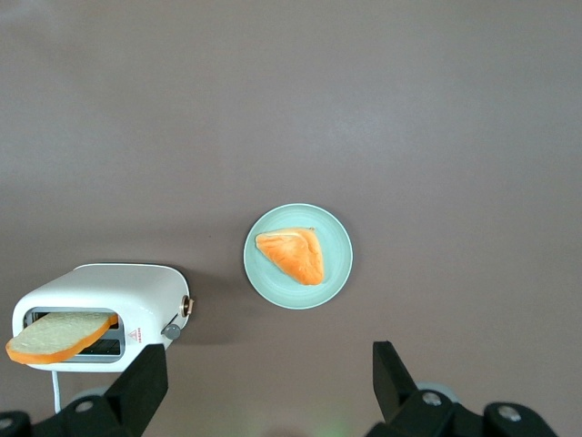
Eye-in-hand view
If we only count the gripper's forward direction, how far is the toaster from the fingertips in centimetres? Just the number.
37.1
How far left or right of the fingertips is the toaster in centimetres? Just the number. Count right as positive.
-21.8
